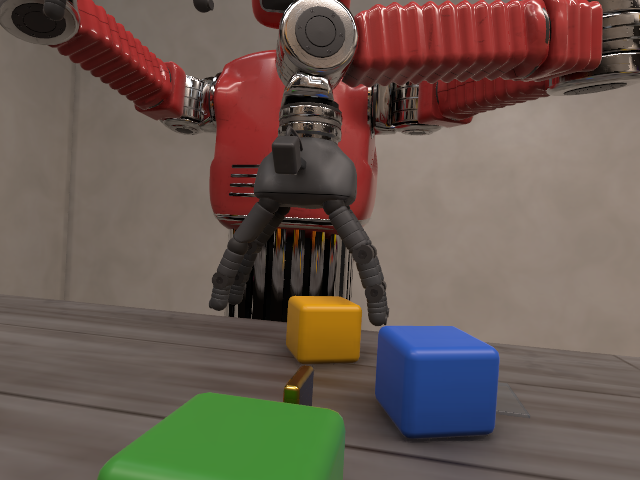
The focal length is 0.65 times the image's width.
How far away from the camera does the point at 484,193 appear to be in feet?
10.160

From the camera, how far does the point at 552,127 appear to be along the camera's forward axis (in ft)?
9.864

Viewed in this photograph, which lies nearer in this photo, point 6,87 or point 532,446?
point 532,446

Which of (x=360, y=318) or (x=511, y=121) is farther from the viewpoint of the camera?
(x=511, y=121)

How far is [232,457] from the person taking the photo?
105 millimetres

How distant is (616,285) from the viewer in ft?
9.591

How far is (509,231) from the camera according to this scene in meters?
3.062

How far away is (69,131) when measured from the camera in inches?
148.10

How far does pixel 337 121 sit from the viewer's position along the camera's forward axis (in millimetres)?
385

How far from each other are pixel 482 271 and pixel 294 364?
9.873 feet

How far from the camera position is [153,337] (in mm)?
407

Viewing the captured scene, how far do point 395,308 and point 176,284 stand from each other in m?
1.835

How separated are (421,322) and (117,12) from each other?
368.1cm

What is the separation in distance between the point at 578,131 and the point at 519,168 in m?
0.458

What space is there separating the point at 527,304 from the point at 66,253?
386.2cm

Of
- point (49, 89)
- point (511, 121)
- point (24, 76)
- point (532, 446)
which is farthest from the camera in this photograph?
point (49, 89)

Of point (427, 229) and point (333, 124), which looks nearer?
point (333, 124)

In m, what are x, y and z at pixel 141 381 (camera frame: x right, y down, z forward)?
(-0.122, 0.097, 0.290)

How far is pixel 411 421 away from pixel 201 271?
137.17 inches

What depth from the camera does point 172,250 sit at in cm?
359.6

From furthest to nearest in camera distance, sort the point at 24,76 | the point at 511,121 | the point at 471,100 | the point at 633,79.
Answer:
the point at 24,76, the point at 511,121, the point at 471,100, the point at 633,79

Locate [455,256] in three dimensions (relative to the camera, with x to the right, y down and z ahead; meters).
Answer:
(1.005, 0.122, 3.136)

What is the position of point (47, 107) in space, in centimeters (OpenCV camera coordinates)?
(-226.8, -110.3, 352.2)
